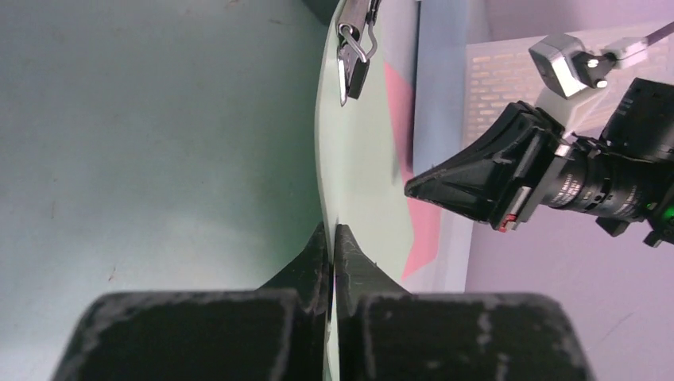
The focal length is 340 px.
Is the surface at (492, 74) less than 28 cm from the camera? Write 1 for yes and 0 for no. 0
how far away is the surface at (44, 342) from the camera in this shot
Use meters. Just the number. 0.109
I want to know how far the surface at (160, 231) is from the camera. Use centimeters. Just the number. 13.9
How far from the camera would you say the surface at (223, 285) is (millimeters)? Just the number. 171
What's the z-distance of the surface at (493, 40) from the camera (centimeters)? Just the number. 79.8
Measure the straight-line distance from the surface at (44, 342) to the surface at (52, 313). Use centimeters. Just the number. 0.9
